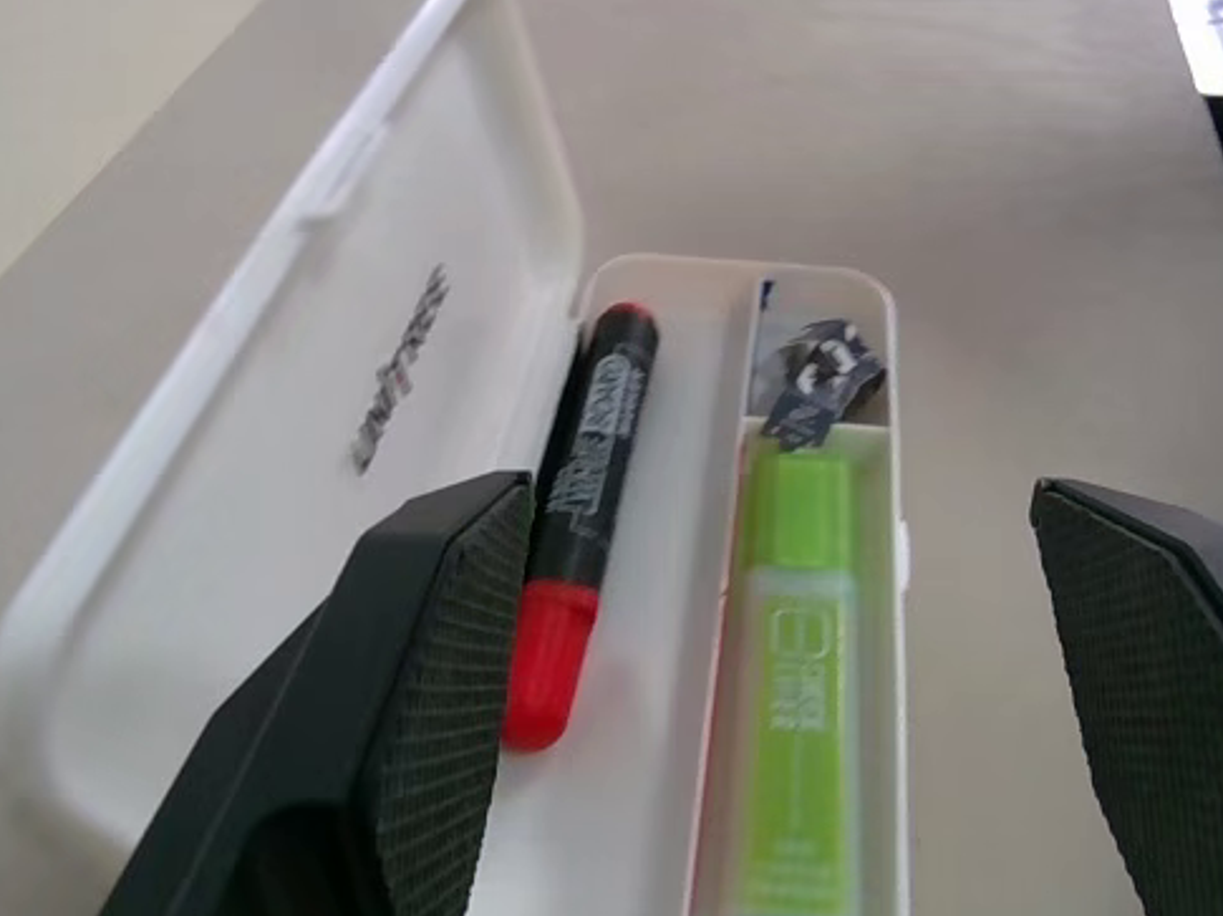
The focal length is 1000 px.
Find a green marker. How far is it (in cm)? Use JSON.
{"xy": [795, 861], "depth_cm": 17.5}
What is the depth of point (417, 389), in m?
0.194
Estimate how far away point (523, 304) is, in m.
0.256
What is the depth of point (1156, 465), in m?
0.271
